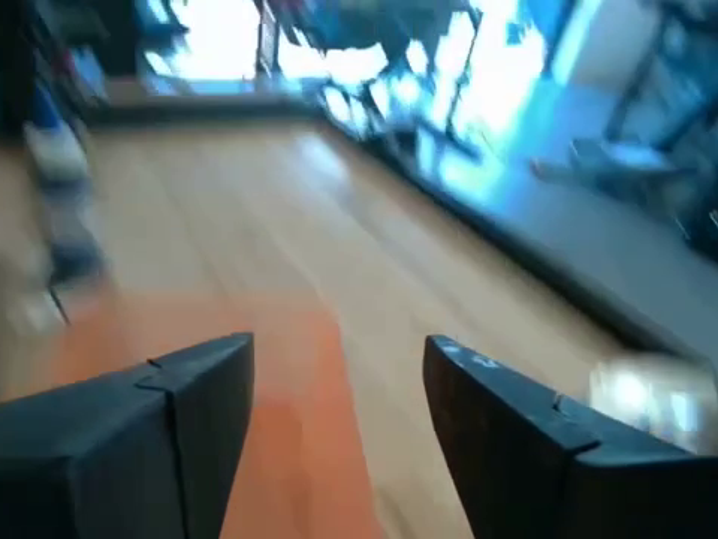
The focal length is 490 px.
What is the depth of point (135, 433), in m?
0.053
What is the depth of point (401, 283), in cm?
38.0
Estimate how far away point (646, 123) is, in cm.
290.7
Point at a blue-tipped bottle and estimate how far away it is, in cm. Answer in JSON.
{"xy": [59, 159], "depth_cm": 29.9}
